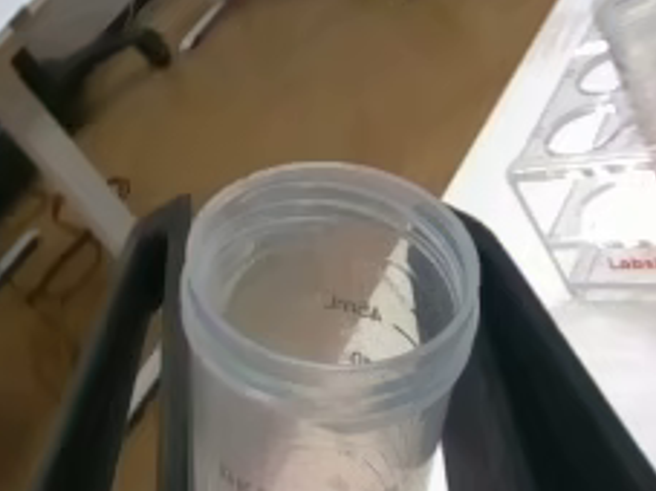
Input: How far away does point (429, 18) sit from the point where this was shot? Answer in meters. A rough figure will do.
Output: Point (429, 18) sits about 2.40 meters away.
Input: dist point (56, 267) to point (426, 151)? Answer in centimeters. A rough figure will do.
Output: roughly 110 centimeters
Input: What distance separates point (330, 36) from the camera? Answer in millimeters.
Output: That's 2645 millimeters.
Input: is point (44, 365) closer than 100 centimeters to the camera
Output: no
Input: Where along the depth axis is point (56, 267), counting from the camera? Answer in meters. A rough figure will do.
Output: That's 2.47 meters.
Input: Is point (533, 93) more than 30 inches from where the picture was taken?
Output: no
